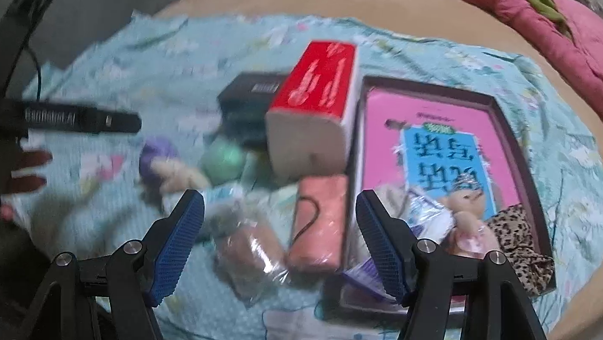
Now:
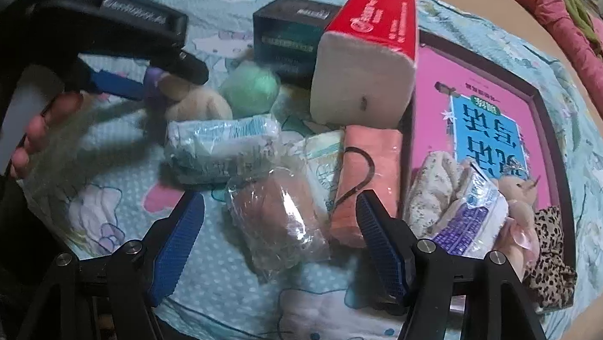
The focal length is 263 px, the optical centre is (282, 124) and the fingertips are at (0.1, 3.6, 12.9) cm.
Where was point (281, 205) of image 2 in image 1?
[248, 245]
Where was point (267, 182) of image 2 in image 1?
[238, 231]
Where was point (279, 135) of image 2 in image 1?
[244, 196]
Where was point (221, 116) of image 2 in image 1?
[200, 187]
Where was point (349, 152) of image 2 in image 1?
[301, 201]
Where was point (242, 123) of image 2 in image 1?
[215, 190]
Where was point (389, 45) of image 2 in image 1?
[319, 111]
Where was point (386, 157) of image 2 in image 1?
[332, 199]
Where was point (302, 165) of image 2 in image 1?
[266, 215]
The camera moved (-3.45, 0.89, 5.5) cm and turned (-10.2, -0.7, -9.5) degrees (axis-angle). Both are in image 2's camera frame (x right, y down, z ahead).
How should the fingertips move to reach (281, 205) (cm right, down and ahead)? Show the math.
Same point in image 1: (248, 245)
Lens distortion: too large to triangulate
Depth by eye ≈ 13.8 cm
Right of the camera ≈ -0.1 cm
Down from the camera ≈ 4.4 cm
Offset = (right, down, depth) − fingertips = (-0.1, 4.4, 13.8) − (0.1, 3.6, 12.9) = (-0.2, 0.8, 0.9) cm
Between the fingers? maybe
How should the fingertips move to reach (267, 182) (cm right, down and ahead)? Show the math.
Same point in image 1: (238, 231)
Lens distortion: too large to triangulate
Depth by eye ≈ 14.9 cm
Right of the camera = (x − centre x) × depth ÷ focal length = (267 − 282) × 14.9 ÷ 263 = -0.8 cm
Down from the camera = (y − centre y) × depth ÷ focal length = (182 − 124) × 14.9 ÷ 263 = 3.3 cm
Offset = (right, down, depth) − fingertips = (-0.8, 3.3, 14.9) − (0.1, 3.6, 12.9) = (-0.9, -0.3, 2.0) cm
Between the fingers? no
